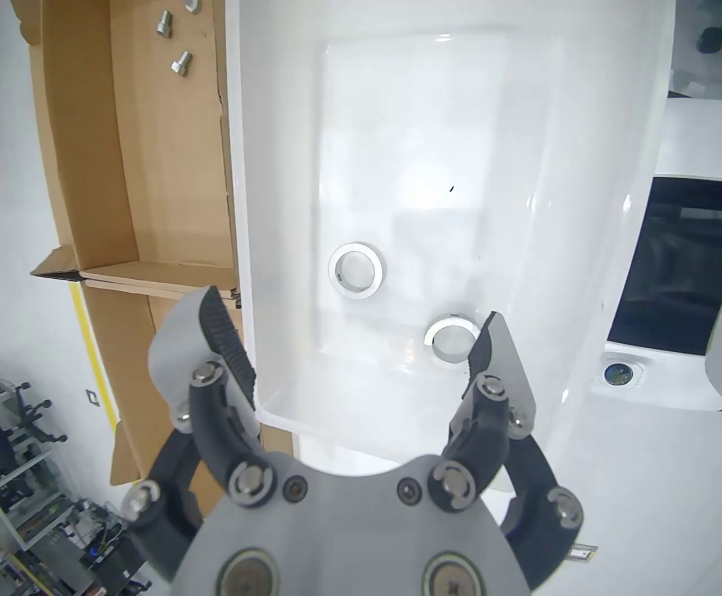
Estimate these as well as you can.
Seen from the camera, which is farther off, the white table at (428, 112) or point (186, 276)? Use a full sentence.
Of the white table at (428, 112) and point (186, 276), the one sitting further away is point (186, 276).
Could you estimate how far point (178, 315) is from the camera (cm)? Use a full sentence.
In camera coordinates, point (178, 315) has a depth of 9.0 centimeters.
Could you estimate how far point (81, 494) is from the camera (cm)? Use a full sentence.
The depth of point (81, 494) is 259.4 centimeters.
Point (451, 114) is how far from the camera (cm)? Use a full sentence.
The z-distance from the camera to point (451, 114) is 19.3 centimeters.
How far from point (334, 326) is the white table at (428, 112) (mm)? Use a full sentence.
A string stretched from the white table at (428, 112) to point (334, 326) would measure 198 millimeters.
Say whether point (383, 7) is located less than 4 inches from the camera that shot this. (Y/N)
N.
